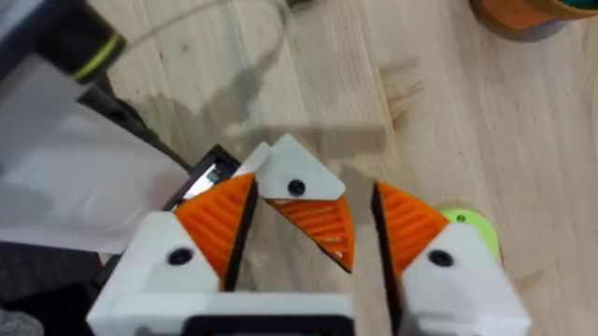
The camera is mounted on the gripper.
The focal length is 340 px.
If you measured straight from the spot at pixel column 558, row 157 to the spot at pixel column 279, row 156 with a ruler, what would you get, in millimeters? 368 mm.
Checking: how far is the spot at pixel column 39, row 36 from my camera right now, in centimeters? 8.9 cm.
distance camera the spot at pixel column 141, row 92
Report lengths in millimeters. 377 mm.
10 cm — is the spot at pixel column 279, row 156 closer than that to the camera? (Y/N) N.
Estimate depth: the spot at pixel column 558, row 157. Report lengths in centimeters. 40.3 cm.
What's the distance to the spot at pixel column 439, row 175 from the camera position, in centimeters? 39.7 cm.
